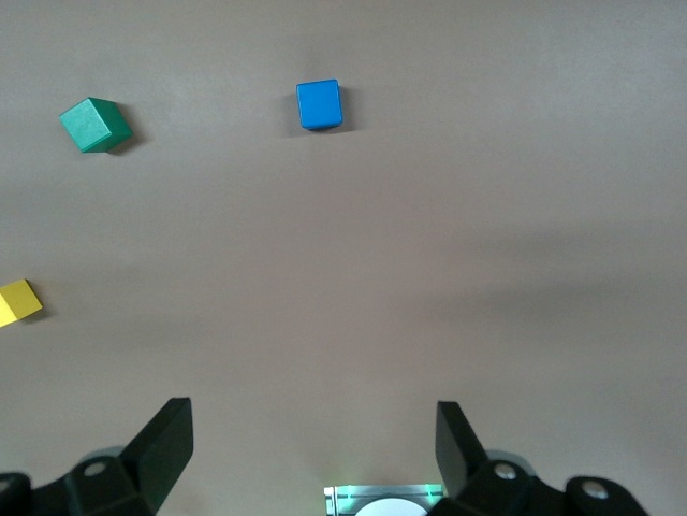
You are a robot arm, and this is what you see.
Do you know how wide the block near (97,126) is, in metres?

Approximately 0.066 metres.

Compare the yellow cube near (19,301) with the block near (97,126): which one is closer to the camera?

The block is closer to the camera.

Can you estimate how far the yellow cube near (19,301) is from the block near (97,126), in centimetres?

roughly 29.2 centimetres

